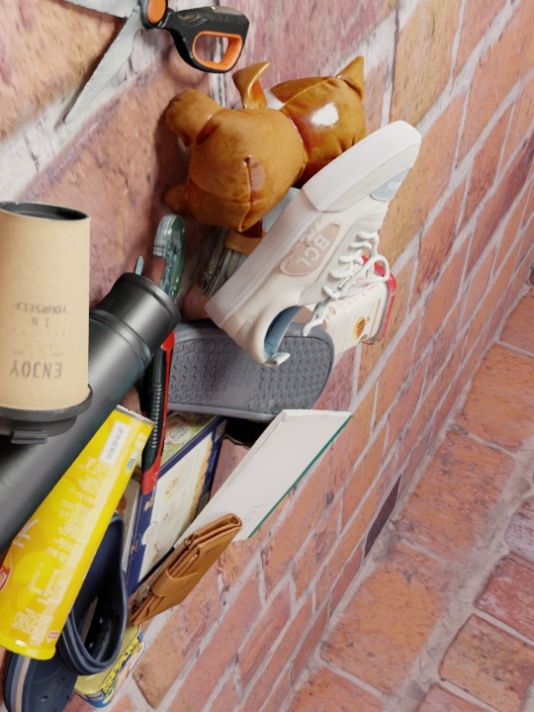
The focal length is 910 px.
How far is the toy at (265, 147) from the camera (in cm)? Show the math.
Edge pixels: (165, 123), (366, 123)
Physical size parallel to the image plane ≈ 16.8 cm
Apparent size = 366 - 165 = 201 px
Depth = focal length * physical size / apparent size = 910 * 16.8 / 201 = 76.1 cm
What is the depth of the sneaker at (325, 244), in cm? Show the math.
Edge pixels: (421, 137), (235, 343)
Physical size parallel to the image plane ≈ 23.1 cm
Apparent size = sqrt((421 - 235)^2 + (343 - 137)^2) = 278 px
Depth = focal length * physical size / apparent size = 910 * 23.1 / 278 = 75.6 cm
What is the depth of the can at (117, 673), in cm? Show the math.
Edge pixels: (143, 634), (81, 698)
Physical size parallel to the image plane ≈ 10.1 cm
Apparent size = sqrt((143 - 81)^2 + (698 - 634)^2) = 89 px
Depth = focal length * physical size / apparent size = 910 * 10.1 / 89 = 103.3 cm
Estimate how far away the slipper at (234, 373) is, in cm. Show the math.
Edge pixels: (170, 367), (331, 373)
Physical size parallel to the image plane ≈ 16.3 cm
Apparent size = sqrt((331 - 170)^2 + (373 - 367)^2) = 161 px
Depth = focal length * physical size / apparent size = 910 * 16.3 / 161 = 92.1 cm
